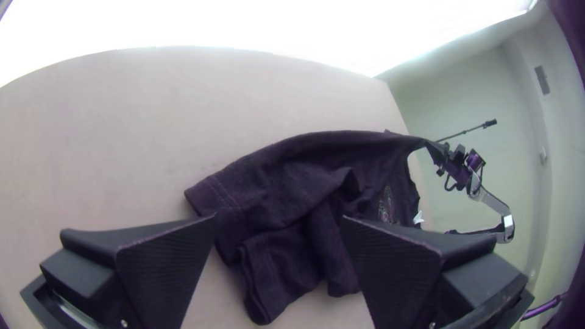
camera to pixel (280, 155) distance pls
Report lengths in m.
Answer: 0.214
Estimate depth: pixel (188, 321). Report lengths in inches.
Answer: 5.0
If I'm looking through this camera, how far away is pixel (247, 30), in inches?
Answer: 13.6
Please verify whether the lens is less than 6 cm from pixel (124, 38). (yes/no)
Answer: no
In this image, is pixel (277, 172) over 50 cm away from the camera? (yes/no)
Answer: no
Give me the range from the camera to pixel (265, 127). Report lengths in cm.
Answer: 24.2
